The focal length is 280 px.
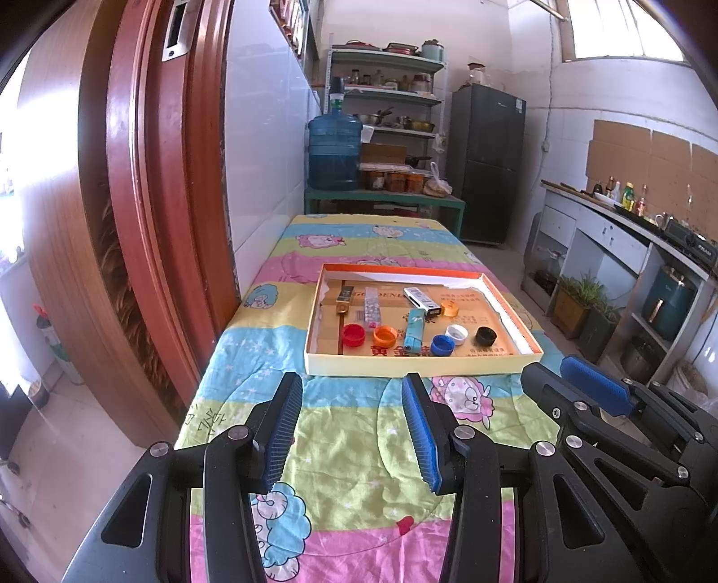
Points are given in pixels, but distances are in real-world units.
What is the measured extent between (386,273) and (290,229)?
0.380 meters

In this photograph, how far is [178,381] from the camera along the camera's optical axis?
0.413 meters

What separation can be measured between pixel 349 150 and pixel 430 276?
1011 mm

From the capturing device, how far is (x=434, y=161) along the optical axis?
2.121m

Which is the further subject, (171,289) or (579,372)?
(171,289)

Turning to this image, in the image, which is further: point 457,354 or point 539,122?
point 539,122

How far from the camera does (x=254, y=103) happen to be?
378mm

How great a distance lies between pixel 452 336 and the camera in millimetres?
367

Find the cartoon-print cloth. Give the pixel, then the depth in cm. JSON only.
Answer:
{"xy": [359, 449], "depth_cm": 22.8}

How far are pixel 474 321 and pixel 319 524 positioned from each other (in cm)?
34.4

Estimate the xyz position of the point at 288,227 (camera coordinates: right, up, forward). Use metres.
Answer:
(-0.191, 0.234, 0.771)

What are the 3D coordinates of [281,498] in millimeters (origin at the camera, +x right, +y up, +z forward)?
(-59, -156, 180)

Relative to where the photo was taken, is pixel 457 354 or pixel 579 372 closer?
pixel 579 372

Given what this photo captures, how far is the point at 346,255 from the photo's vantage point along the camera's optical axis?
590 millimetres

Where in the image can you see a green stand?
[386, 200]

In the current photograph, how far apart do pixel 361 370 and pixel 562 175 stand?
2421mm

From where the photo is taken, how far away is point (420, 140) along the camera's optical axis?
86.45 inches

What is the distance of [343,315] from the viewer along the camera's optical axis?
39.3 cm

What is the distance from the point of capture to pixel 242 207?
407 millimetres
